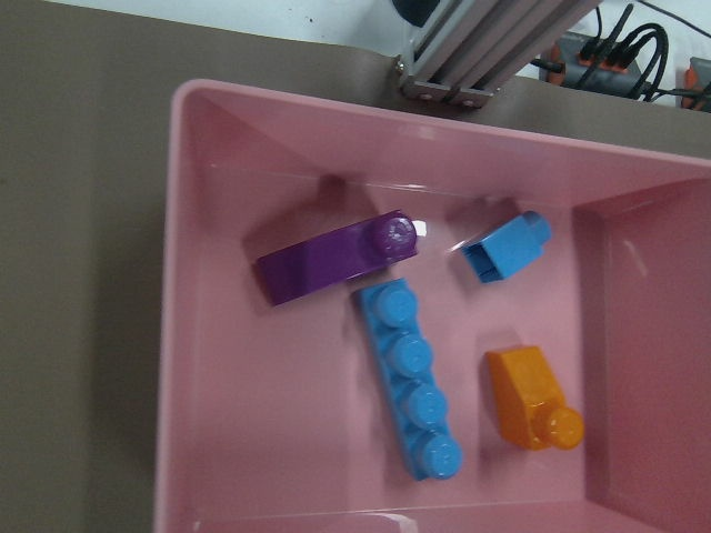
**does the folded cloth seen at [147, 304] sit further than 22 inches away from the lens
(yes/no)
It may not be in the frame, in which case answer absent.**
absent

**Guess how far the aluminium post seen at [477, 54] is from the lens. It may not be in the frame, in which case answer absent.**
In camera coordinates, the aluminium post seen at [477, 54] has a depth of 12.5 inches.

